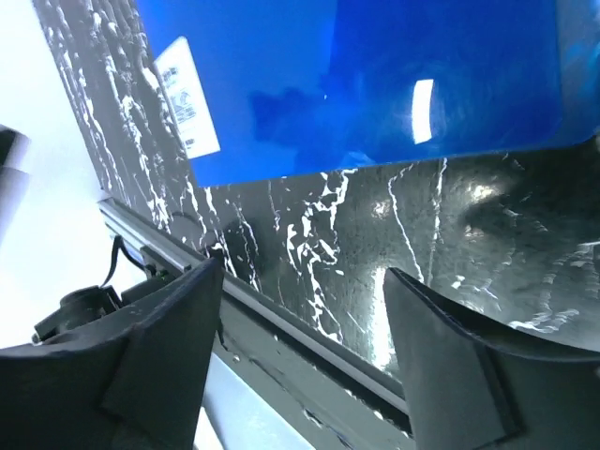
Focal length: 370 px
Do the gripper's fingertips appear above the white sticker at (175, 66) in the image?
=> No.
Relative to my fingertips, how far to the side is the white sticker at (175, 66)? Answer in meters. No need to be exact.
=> Maybe 0.08 meters to the left.
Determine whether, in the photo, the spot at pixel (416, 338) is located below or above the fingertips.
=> In the photo, the spot at pixel (416, 338) is below the fingertips.
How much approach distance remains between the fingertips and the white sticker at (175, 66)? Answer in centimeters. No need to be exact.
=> Approximately 16 centimeters.
